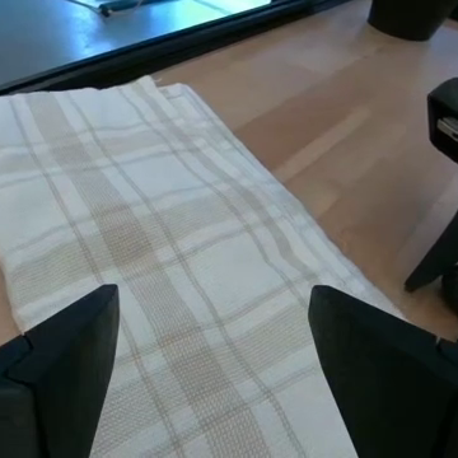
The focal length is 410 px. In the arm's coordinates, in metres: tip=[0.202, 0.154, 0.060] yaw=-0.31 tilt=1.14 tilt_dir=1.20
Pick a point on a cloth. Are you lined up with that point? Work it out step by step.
Cloth: at (130, 201)
Spot straight below the gripper: (174, 416)
Offset right in the picture ≈ -0.027 m
Offset up in the picture ≈ 0.121 m
Picture right, in the arm's axes = (cos(yaw), sin(yaw)) = (cos(-0.31), sin(-0.31)) = (0.952, -0.305)
Picture up, in the arm's axes = (-sin(yaw), cos(yaw)) = (0.305, 0.952)
Move = offset right * picture right + offset up * picture up = -0.027 * (0.952, -0.305) + 0.121 * (0.305, 0.952) = (0.011, 0.123) m
New position = tip + move = (0.202, 0.154) + (0.011, 0.123) = (0.213, 0.277) m
Length of the move = sqrt(0.011^2 + 0.123^2) = 0.123 m
Lined up (within 0.02 m)? 0.123 >= 0.02, so no
